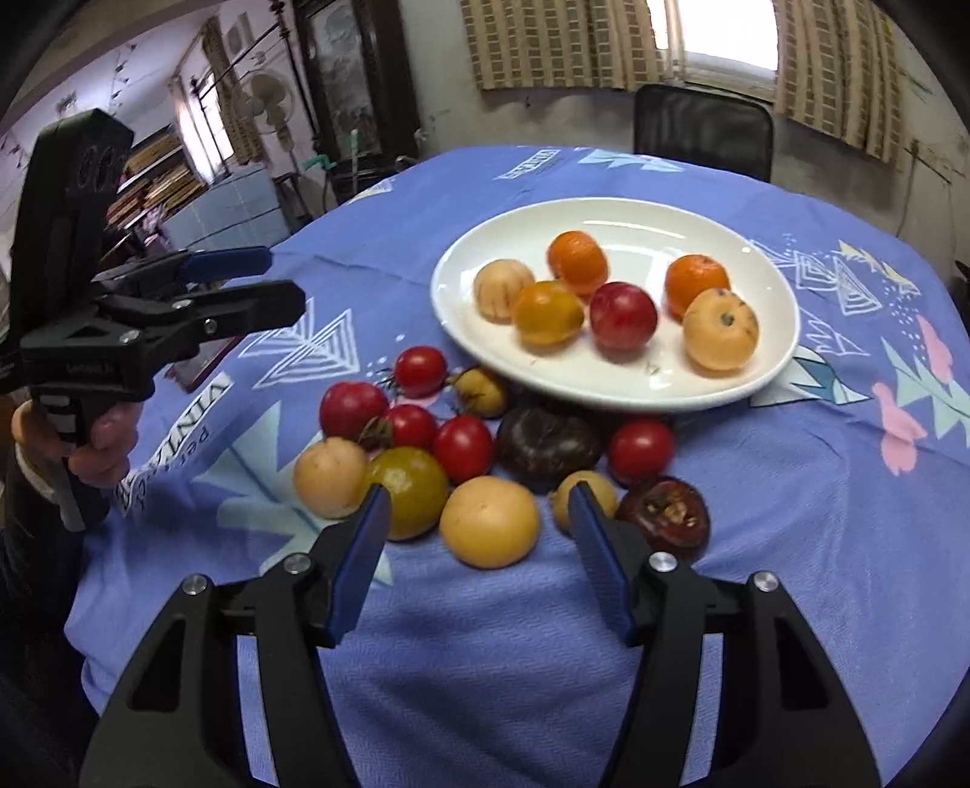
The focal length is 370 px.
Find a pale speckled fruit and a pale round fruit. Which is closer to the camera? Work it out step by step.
Pale speckled fruit: pixel (720, 328), depth ≈ 16.6 cm
Pale round fruit: pixel (488, 520), depth ≈ 13.9 cm
Comparison: 13.9 < 16.6
Closer to the camera: pale round fruit
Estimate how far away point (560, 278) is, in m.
0.24
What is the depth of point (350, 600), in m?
0.07
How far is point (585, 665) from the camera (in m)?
0.11
